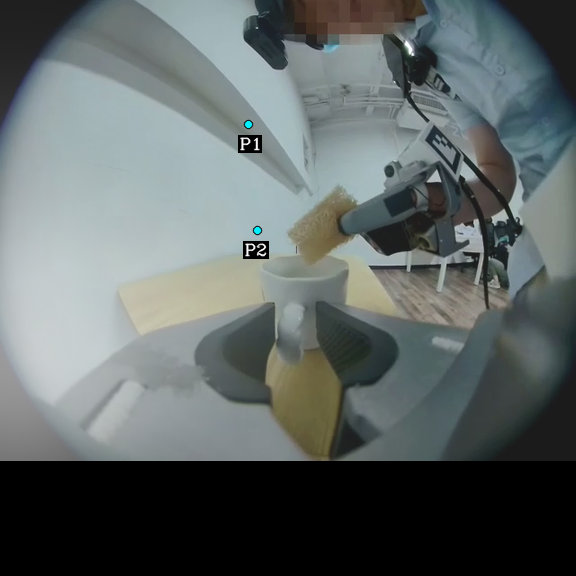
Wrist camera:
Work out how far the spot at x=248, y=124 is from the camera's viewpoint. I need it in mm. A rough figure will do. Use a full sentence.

From the lens, the spot at x=248, y=124 is about 616 mm away.

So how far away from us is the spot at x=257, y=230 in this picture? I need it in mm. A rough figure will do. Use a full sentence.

The z-distance from the camera to the spot at x=257, y=230 is 903 mm.

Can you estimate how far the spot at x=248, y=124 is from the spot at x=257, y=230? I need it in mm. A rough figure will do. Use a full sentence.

The actual distance between the spot at x=257, y=230 and the spot at x=248, y=124 is close to 650 mm.

